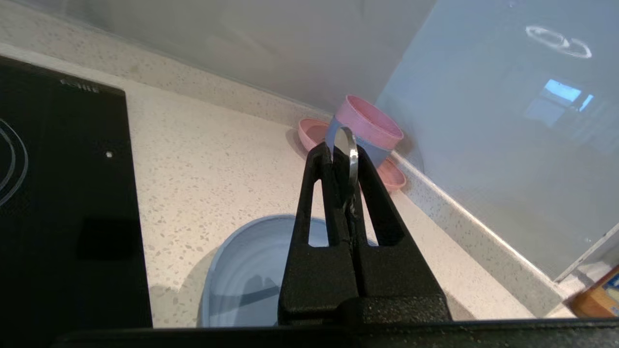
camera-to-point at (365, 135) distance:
51.4 centimetres
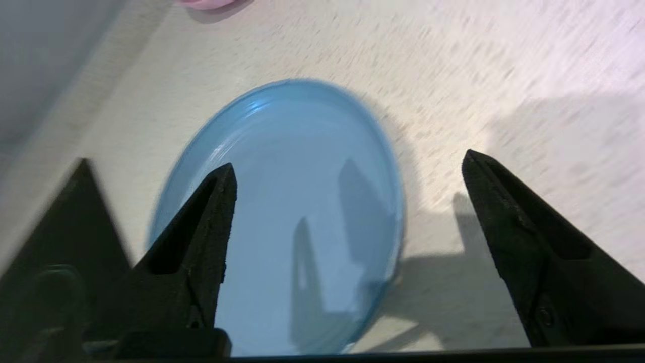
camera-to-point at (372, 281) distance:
18.1 centimetres
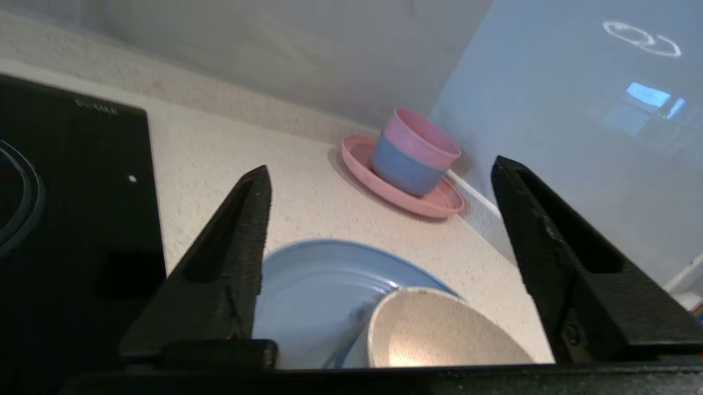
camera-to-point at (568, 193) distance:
51.4 centimetres
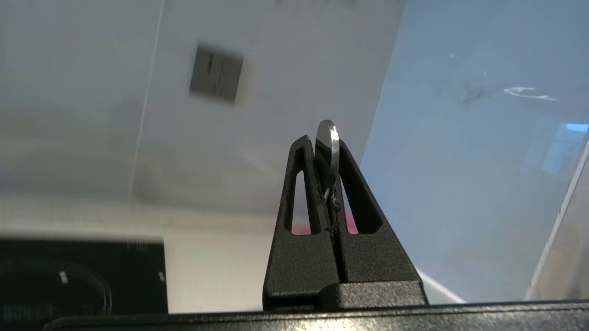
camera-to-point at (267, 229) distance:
69.7 centimetres
